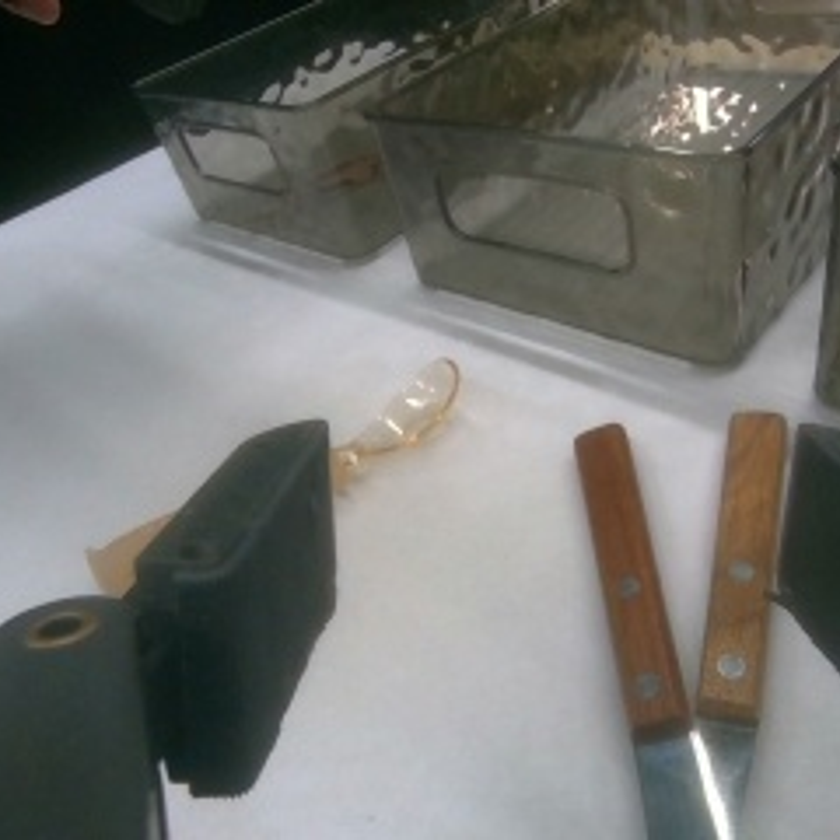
Query: How wide must the gripper open to fit around the lighter wooden handle at 656,708? (in cm) Return JSON.
Result: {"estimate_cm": 1.4}
